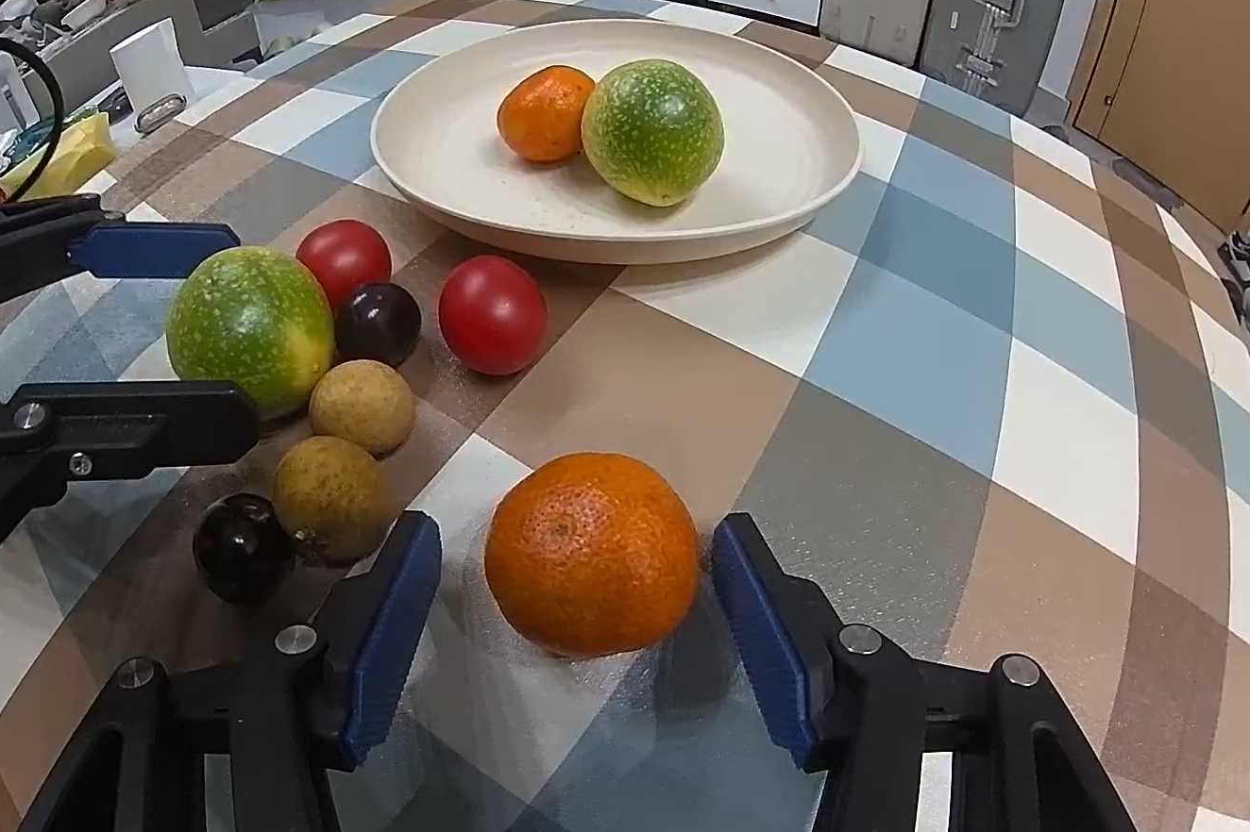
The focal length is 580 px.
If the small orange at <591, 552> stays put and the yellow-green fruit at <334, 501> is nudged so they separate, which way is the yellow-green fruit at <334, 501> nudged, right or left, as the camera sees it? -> left
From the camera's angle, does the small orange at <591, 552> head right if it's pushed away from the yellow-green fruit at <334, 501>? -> yes
